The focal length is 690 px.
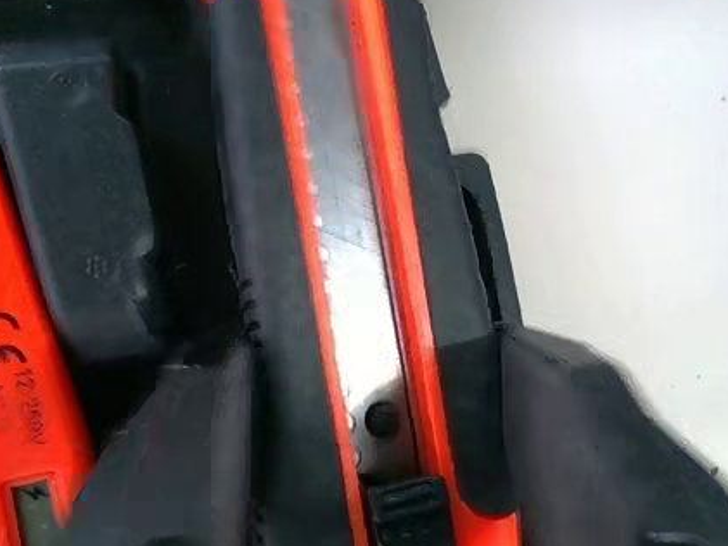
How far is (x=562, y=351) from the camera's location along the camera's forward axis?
0.09 m

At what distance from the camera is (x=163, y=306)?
102 mm

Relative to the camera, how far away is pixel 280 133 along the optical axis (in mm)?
101

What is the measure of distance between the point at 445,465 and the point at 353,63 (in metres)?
0.06

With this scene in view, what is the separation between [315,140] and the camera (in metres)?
0.10

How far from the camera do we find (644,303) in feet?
0.49

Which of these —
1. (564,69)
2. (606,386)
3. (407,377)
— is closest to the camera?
(606,386)

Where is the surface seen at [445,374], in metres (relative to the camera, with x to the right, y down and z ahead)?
(0.012, 0.015, 0.100)

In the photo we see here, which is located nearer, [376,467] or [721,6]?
[376,467]

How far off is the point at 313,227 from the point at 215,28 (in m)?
0.03

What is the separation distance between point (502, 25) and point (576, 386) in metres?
0.10

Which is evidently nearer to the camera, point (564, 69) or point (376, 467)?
point (376, 467)

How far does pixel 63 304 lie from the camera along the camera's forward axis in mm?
96

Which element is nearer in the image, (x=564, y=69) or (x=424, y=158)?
(x=424, y=158)

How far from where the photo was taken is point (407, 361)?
0.332 ft

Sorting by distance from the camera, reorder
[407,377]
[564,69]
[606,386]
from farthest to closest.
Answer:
[564,69] → [407,377] → [606,386]

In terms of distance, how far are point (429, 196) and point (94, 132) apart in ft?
0.17

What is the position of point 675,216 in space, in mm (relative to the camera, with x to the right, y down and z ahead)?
(69, -12, 156)

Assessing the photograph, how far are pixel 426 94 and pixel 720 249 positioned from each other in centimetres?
8.9

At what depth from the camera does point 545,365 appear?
0.09 meters

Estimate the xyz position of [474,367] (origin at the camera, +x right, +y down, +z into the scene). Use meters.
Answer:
(0.016, 0.014, 0.102)

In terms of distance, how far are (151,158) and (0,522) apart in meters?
0.06

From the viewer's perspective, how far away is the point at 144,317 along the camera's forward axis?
0.325ft
